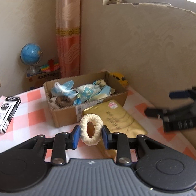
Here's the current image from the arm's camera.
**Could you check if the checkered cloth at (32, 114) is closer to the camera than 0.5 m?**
Yes.

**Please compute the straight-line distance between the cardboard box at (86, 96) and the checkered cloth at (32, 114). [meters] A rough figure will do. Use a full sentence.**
The estimated distance from the checkered cloth at (32, 114) to the cardboard box at (86, 96) is 0.18 m.

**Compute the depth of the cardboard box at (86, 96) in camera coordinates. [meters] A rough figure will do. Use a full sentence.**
From the viewpoint of this photo, the cardboard box at (86, 96) is 0.31 m away.

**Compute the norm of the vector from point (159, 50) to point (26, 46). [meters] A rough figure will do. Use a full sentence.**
A string stretched from point (159, 50) to point (26, 46) would measure 0.98 m.

